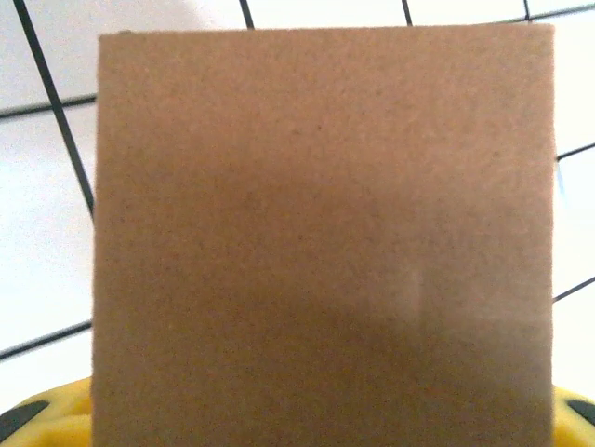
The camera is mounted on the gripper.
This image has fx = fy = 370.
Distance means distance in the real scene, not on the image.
pixel (55, 310) → pixel (390, 21) length - 9.4 inches
pixel (76, 165) → pixel (80, 22) length - 2.6 inches
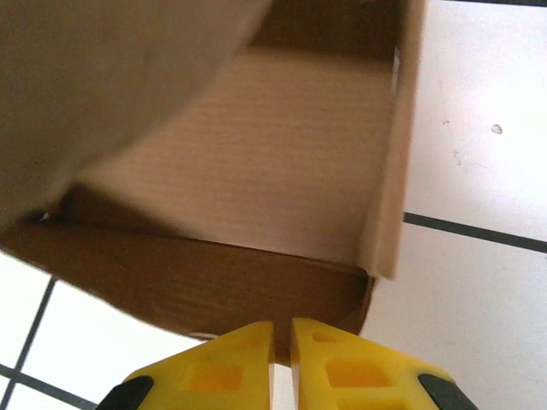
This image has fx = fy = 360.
pixel (349, 185) → pixel (152, 267) length - 3.3 inches
pixel (264, 181) → pixel (480, 199) length - 3.2 inches
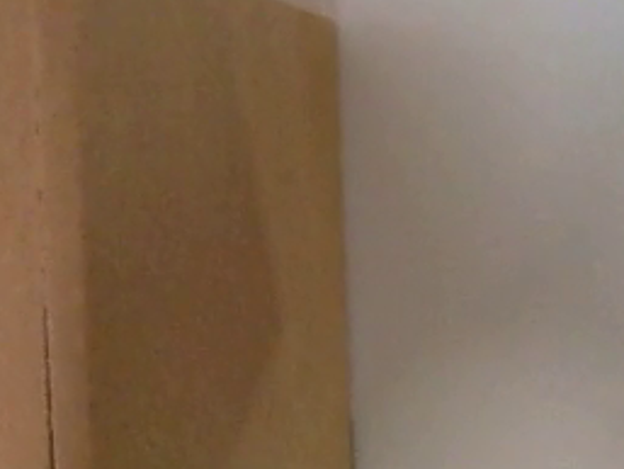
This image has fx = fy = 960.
pixel (108, 390) → pixel (489, 380) length - 1.9 inches
pixel (438, 215) → pixel (600, 144) length - 0.9 inches
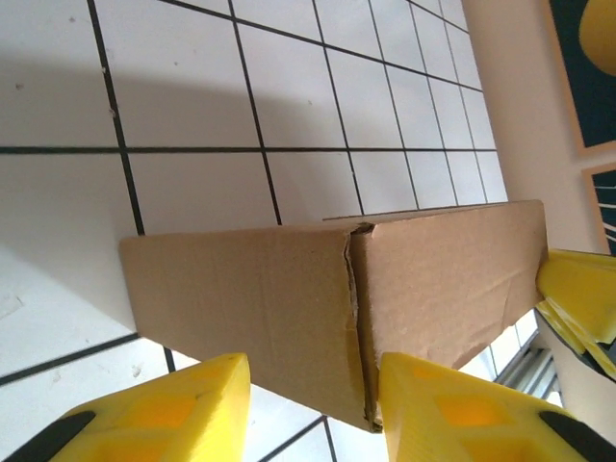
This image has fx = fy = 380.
pixel (407, 69) → pixel (273, 284) length - 16.8 inches
pixel (94, 312) → pixel (531, 346) length - 25.5 inches
